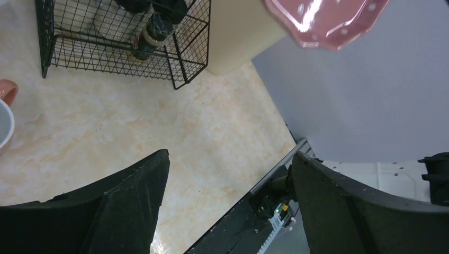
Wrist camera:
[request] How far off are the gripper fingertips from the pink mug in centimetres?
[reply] 25.3 centimetres
